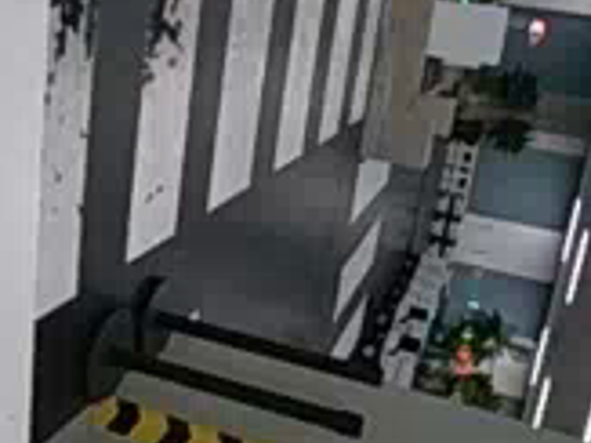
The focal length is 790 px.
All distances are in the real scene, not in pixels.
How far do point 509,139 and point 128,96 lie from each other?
13176 mm

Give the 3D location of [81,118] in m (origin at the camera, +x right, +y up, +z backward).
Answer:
(-0.604, 0.291, -2.157)

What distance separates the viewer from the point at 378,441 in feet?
9.31

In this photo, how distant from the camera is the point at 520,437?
119.21 inches

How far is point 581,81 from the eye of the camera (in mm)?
14452

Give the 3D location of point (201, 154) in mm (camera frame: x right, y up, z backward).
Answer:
(-384, 271, -3149)

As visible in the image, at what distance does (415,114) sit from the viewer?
7.38 meters

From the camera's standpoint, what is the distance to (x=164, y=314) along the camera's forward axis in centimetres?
299.4

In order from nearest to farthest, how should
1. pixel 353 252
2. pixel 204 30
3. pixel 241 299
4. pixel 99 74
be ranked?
pixel 99 74 < pixel 204 30 < pixel 241 299 < pixel 353 252

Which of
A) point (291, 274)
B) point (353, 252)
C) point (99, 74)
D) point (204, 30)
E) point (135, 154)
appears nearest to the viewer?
point (99, 74)

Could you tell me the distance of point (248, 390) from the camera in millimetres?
2504

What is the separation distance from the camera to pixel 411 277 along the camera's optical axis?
42.096ft

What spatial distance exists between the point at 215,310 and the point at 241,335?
0.88 m

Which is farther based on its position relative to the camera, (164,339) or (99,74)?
(164,339)

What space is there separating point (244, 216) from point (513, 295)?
12213 mm

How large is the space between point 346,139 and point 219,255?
2.60 m

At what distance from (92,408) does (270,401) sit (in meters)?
0.64

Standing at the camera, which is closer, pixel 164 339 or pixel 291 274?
pixel 164 339

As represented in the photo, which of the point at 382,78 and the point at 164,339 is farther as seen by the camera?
the point at 382,78

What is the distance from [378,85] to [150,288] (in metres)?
4.18

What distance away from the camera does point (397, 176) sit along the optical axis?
390.82 inches

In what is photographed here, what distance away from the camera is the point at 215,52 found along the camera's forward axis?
3046mm

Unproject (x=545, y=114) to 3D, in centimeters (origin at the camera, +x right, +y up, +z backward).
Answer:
(444.4, 193.9, -1465.3)
